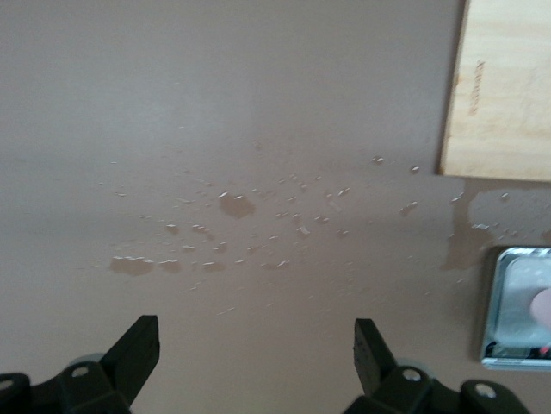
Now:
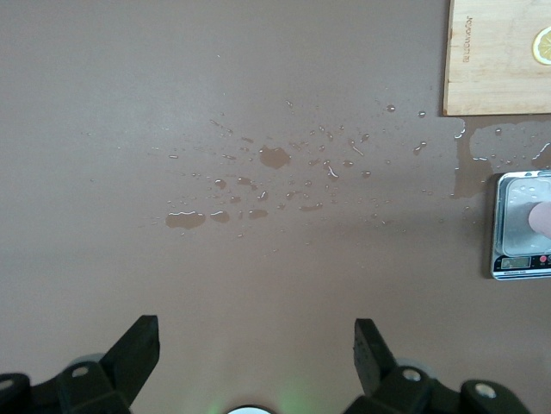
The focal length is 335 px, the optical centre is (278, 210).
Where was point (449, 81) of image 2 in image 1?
[450, 135]
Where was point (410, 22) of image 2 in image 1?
[408, 61]
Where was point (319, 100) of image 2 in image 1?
[293, 144]
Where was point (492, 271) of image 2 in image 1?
[482, 357]
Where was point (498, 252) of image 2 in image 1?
[490, 337]
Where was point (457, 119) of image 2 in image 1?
[456, 179]
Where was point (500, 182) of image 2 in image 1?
[501, 258]
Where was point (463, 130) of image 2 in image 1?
[462, 193]
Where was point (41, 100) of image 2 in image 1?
out of view
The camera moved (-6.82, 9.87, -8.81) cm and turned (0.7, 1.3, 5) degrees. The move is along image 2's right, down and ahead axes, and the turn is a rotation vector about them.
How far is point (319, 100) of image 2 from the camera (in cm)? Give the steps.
Match in image 1: (293, 144)
Lens distortion: small
With the camera's turn undone = (293, 144) rotated by (-0.7, -1.3, -5) degrees = (280, 148)
Disparity in y = 148 − 100 = 48 px
Pixels from centre = 148 − 210 = -62 px
Depth = (focal length × move down − pixels from centre × move ahead) / disparity = (335 × 9.87 − (-62) × (-8.81)) / 48 = (3306.45 − 546.22) / 48 = 2760.23 / 48 = 57.5 cm
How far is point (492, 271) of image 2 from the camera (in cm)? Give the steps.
Match in image 1: (482, 357)
Lens distortion: small
With the camera's turn undone = (482, 357) rotated by (-0.7, -1.3, -5) degrees = (485, 342)
Disparity in y = 342 − 271 = 71 px
Pixels from centre = 342 − 210 = 132 px
Depth = (focal length × move down − pixels from centre × move ahead) / disparity = (335 × 9.87 − 132 × (-8.81)) / 71 = (3306.45 − (-1162.92)) / 71 = 4469.37 / 71 = 62.9 cm
